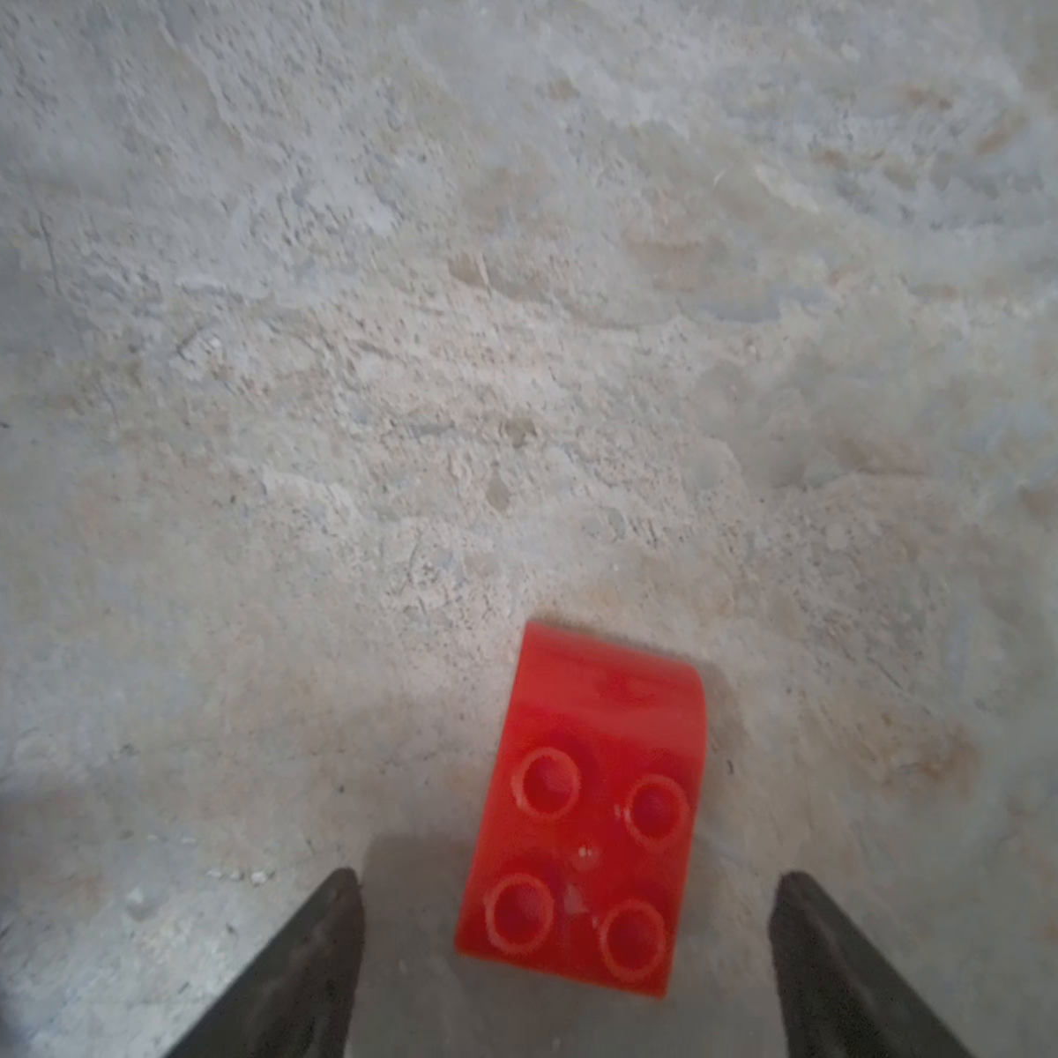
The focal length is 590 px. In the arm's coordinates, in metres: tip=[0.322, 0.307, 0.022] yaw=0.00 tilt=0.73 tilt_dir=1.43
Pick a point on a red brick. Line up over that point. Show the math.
Red brick: at (590, 807)
Spot straight below the gripper: (571, 898)
Error right in the image ≈ 0.002 m
Error up in the image ≈ 0.013 m
Image right, in the arm's axes = (cos(yaw), sin(yaw)) = (cos(0.00), sin(0.00)) = (1.000, 0.000)
Image up, in the arm's axes = (-sin(yaw), cos(yaw)) = (0.000, 1.000)
Move = error right × image right + error up × image up = 0.002 × (1.000, 0.000) + 0.013 × (0.000, 1.000) = (0.002, 0.013) m
Goal = tip + move = (0.322, 0.307) + (0.002, 0.013) = (0.324, 0.320) m
Length of the move = √(0.002² + 0.013²) = 0.013 m
Lined up already (within 0.02 m)? 0.013 < 0.02, so yes
